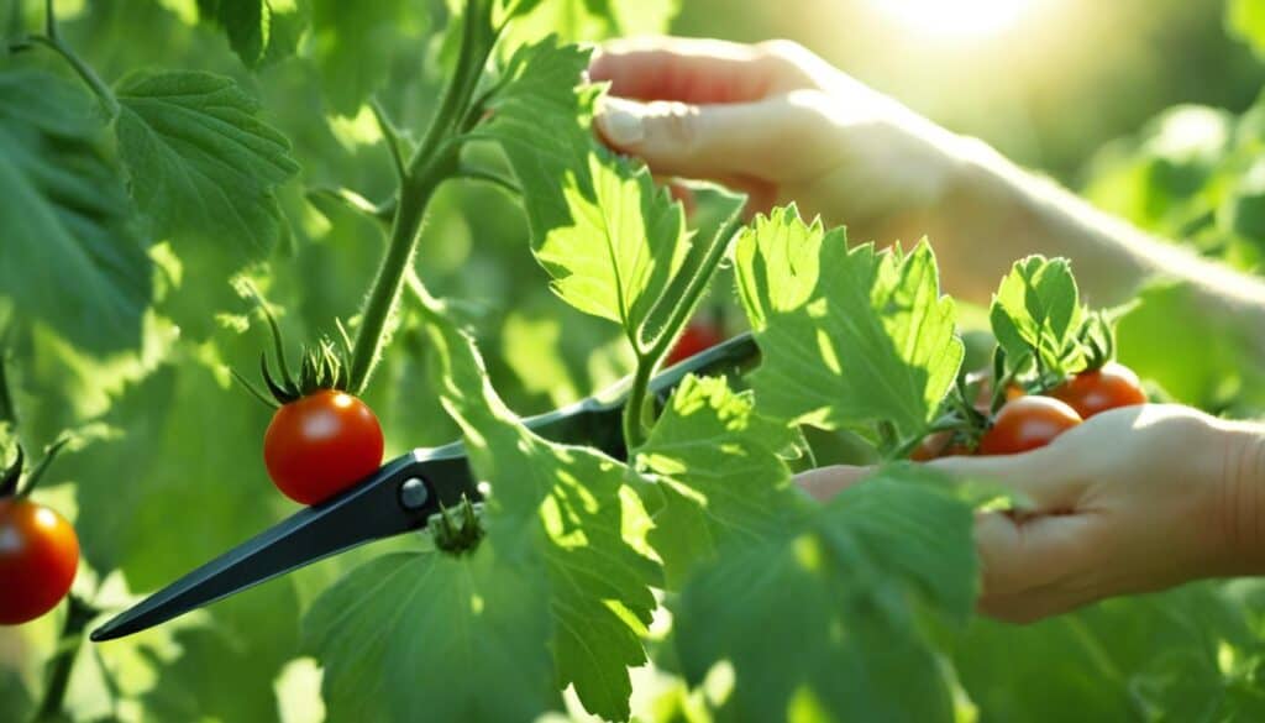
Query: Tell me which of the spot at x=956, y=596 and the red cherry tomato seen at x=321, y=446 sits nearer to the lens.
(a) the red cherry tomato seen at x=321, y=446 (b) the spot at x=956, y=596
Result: b
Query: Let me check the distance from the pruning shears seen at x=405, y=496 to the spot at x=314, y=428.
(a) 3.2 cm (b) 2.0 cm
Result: a
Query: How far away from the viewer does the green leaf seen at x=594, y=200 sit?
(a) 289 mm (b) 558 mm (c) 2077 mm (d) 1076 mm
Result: b
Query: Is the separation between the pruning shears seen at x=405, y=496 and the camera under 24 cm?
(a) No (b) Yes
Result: a
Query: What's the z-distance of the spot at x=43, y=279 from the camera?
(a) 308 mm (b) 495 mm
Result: b
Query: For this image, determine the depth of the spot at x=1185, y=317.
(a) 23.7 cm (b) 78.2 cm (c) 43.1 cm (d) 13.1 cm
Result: b
